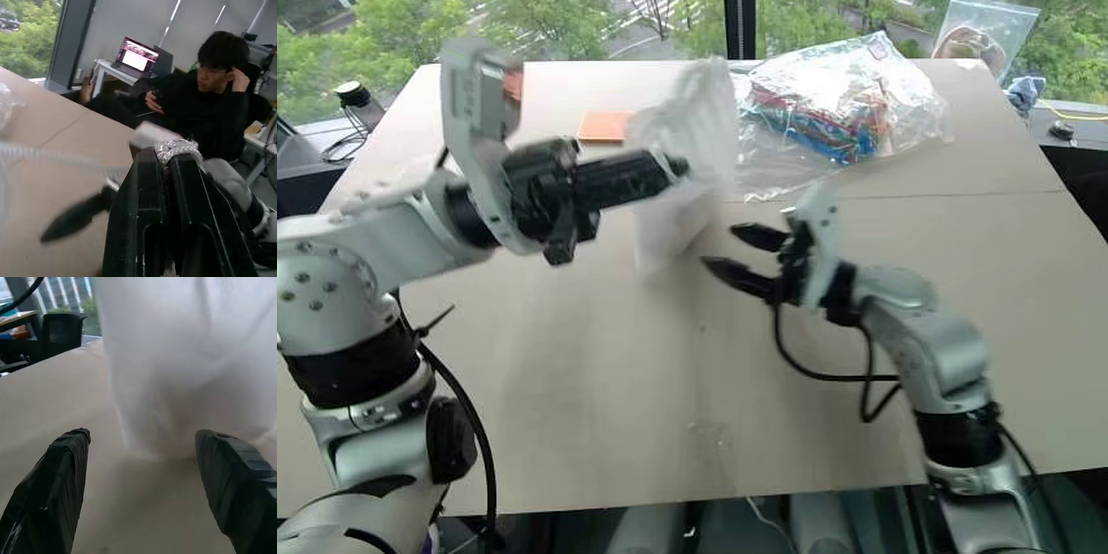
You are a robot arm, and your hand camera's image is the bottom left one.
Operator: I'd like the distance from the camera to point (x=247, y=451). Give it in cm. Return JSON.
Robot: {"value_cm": 7.4}
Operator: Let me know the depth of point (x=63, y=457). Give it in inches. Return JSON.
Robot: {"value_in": 2.7}
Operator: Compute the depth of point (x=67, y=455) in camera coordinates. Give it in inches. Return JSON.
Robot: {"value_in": 2.8}
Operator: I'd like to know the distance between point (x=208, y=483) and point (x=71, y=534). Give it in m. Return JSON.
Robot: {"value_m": 0.051}
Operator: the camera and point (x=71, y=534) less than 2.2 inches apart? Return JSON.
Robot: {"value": false}
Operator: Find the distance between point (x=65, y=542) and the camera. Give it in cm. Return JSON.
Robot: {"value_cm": 6.5}
